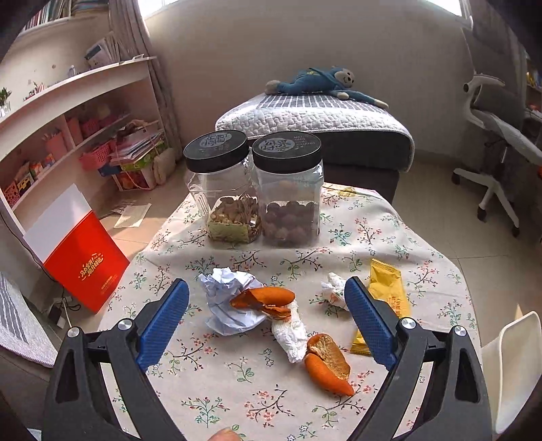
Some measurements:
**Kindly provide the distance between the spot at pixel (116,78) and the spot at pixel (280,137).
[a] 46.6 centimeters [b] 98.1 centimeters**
[b] 98.1 centimeters

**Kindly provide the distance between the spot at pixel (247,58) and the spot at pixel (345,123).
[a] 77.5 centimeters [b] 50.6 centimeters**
[a] 77.5 centimeters

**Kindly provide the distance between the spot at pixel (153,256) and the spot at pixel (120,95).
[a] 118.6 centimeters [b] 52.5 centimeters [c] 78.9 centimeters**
[a] 118.6 centimeters

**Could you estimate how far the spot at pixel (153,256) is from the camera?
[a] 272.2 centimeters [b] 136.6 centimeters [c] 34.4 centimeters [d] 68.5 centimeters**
[c] 34.4 centimeters

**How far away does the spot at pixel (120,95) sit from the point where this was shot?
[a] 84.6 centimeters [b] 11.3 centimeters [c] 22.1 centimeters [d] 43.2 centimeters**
[a] 84.6 centimeters

